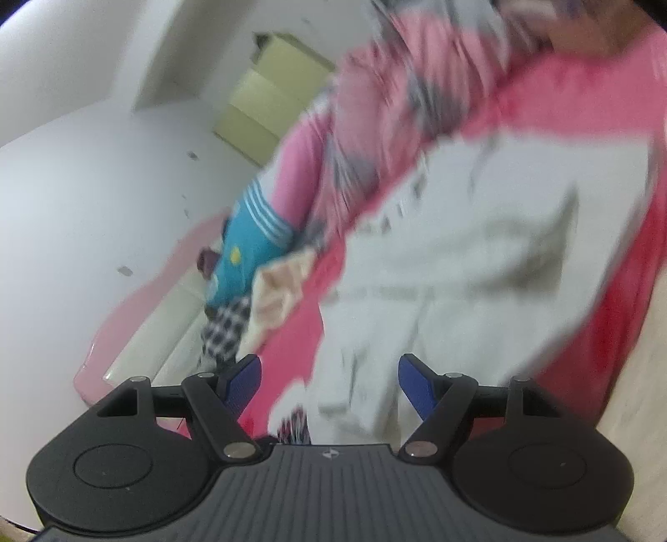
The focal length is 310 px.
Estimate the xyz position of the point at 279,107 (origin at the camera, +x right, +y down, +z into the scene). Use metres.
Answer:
(-0.405, -1.407, 2.140)

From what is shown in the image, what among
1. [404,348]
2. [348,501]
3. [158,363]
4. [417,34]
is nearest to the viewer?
[348,501]

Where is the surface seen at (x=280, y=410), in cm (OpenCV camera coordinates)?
(-7.7, 18.7, 44.2)

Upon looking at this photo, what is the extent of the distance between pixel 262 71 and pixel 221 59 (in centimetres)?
75.8

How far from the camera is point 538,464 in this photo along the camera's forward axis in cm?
4.6

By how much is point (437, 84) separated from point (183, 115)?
8.612ft

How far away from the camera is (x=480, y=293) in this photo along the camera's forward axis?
0.227 m

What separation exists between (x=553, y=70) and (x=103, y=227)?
1.969 metres

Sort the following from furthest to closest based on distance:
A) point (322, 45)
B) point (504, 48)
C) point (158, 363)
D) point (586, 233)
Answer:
1. point (322, 45)
2. point (158, 363)
3. point (504, 48)
4. point (586, 233)

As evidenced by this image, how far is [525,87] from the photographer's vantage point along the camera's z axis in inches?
15.77

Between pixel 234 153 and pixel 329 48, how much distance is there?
123.7 centimetres

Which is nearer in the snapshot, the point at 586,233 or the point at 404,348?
the point at 586,233

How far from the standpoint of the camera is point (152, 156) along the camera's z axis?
1.860 meters

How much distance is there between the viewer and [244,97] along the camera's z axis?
2111 millimetres

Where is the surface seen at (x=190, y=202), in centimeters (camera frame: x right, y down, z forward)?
(-93.5, -56.1, 188.0)

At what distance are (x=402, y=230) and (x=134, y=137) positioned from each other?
236.7 centimetres

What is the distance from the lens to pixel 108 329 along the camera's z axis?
1.139 metres

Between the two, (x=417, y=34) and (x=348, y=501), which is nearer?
(x=348, y=501)

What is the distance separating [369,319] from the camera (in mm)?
365

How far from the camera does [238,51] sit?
2.190 meters

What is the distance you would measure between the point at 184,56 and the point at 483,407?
356.9 centimetres

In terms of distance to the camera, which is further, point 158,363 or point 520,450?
point 158,363

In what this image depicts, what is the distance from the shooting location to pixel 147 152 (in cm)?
185.0
